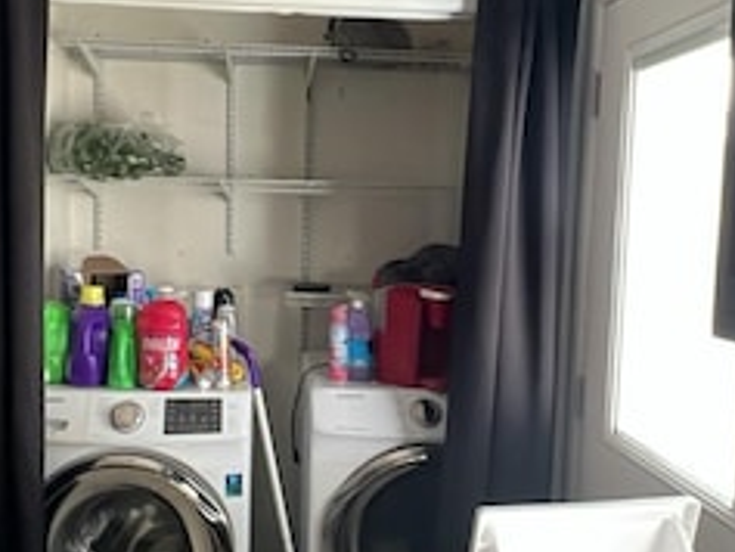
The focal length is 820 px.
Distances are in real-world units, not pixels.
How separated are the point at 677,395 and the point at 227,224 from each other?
5.38 ft

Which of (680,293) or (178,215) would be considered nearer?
(680,293)

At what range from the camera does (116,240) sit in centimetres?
289

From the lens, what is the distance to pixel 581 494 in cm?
231

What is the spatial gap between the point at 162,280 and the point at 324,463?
38.4 inches

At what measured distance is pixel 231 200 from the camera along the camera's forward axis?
115 inches

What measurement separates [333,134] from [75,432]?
1.38 meters

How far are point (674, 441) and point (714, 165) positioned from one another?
625 mm

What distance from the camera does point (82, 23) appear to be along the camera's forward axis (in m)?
2.77

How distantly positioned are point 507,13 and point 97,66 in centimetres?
144

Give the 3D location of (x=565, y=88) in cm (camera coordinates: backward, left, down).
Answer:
(-228, -53, -50)

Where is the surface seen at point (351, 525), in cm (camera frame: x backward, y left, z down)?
(-241, 5, 74)

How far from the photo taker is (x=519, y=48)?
224 centimetres

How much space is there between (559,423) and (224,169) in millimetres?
1435

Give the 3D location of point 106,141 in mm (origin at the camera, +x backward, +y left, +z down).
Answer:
(-2603, 841, -429)

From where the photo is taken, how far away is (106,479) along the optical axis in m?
2.22

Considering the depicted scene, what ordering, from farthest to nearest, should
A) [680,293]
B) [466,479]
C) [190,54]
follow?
[190,54] → [466,479] → [680,293]

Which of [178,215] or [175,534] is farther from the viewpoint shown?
[178,215]

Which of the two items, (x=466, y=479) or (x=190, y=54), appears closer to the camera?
(x=466, y=479)

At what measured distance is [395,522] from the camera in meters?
2.51

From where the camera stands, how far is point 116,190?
2870 millimetres

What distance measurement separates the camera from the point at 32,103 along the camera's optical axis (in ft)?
6.80

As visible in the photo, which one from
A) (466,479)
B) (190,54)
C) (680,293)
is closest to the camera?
(680,293)
